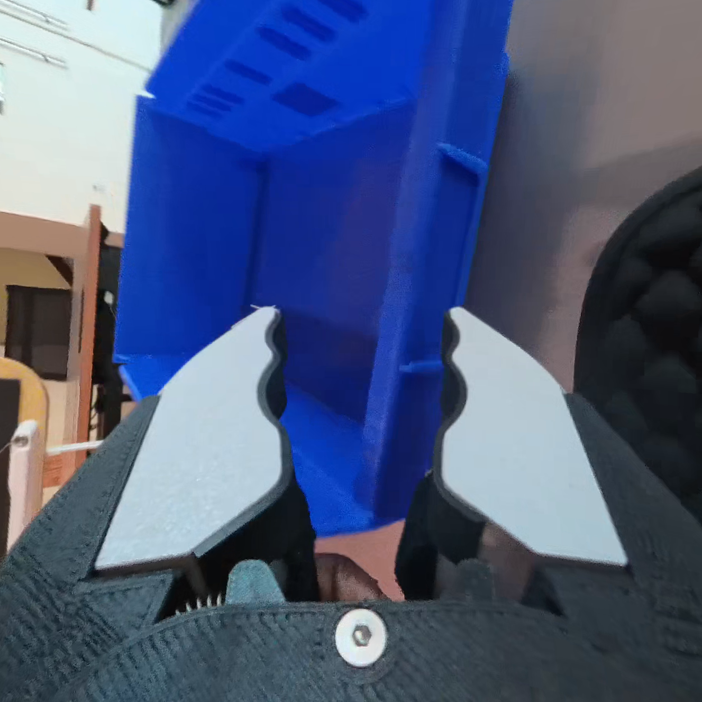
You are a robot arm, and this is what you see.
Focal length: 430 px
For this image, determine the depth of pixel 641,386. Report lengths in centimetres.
11.5cm.
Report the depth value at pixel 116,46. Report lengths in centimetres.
416.5cm.
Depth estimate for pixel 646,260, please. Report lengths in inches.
4.6in.
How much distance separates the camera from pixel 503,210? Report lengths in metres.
0.177m.
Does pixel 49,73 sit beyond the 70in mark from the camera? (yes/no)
Yes.
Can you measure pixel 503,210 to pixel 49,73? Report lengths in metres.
5.227m.
